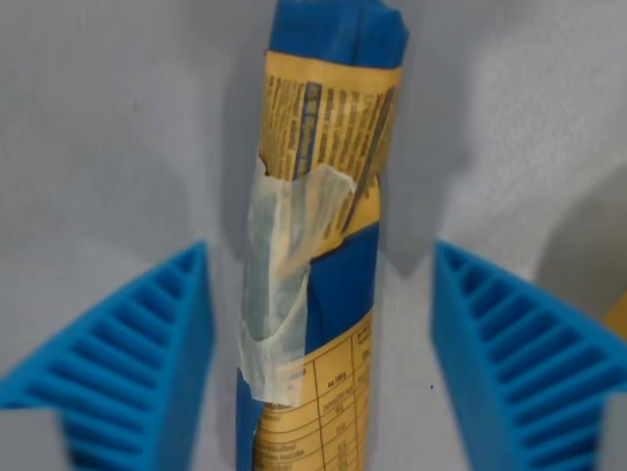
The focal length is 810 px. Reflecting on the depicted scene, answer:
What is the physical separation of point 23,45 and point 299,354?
98mm

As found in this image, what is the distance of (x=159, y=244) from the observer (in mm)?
213

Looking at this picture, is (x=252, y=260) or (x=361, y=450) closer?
(x=252, y=260)

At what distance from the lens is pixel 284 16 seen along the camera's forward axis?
0.543ft

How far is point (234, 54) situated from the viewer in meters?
0.196

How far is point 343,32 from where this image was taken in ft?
0.510

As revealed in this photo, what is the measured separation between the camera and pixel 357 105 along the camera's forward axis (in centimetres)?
16.2

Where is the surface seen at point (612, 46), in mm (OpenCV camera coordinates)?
(71, -45, 195)

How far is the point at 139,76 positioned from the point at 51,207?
0.042 metres

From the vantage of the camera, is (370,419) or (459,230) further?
(370,419)

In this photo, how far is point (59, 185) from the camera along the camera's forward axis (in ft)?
0.680

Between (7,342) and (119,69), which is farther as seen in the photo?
(7,342)

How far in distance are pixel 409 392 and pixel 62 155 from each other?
11.3 centimetres

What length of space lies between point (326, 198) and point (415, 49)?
4.8 centimetres

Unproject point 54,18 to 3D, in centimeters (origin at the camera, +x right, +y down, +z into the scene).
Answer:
(-6.0, -5.1, 19.3)

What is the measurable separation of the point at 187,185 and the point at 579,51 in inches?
3.97

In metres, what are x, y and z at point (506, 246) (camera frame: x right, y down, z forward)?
(0.051, 0.003, 0.213)

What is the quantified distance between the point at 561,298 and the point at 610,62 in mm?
62

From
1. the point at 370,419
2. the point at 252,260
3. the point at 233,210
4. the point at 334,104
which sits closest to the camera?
the point at 334,104

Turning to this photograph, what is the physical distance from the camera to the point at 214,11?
0.192 m

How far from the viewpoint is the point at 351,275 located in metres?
0.193

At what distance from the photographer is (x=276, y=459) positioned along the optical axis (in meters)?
0.195

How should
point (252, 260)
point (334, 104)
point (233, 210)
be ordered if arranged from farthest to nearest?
point (233, 210)
point (252, 260)
point (334, 104)
